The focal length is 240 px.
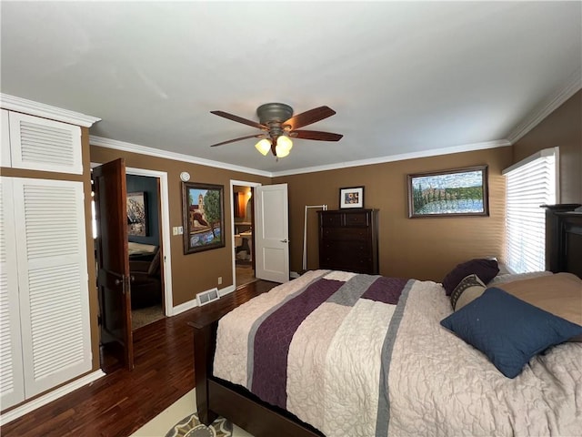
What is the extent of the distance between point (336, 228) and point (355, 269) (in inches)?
29.1

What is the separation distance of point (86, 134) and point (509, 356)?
10.7 feet

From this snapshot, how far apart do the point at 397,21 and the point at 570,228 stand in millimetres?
1913

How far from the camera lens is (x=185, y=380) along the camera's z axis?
7.02 ft

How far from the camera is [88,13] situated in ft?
3.46

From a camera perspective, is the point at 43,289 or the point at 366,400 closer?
the point at 366,400

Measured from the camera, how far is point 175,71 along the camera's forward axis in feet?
4.93

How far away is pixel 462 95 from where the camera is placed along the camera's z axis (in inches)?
75.0

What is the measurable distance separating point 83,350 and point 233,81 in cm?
254

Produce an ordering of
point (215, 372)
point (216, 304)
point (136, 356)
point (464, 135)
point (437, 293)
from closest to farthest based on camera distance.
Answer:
point (215, 372) → point (437, 293) → point (136, 356) → point (464, 135) → point (216, 304)

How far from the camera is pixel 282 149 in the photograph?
2.02 metres

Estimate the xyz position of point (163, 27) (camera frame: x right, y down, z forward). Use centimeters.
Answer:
(-60, -90, 115)

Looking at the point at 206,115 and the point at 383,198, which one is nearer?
the point at 206,115

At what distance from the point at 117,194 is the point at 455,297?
287 cm

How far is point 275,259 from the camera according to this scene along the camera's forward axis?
15.8 feet

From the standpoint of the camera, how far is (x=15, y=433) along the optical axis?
5.38ft

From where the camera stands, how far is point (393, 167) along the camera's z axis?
3986 millimetres

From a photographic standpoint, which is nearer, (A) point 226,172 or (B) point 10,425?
(B) point 10,425

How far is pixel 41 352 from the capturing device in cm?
189

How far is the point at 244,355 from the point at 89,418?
132cm

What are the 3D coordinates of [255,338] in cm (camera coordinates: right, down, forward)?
(-22, 74, 151)

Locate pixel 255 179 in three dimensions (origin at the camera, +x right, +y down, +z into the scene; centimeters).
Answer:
(-73, -78, 492)

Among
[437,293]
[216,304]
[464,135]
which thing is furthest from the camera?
[216,304]
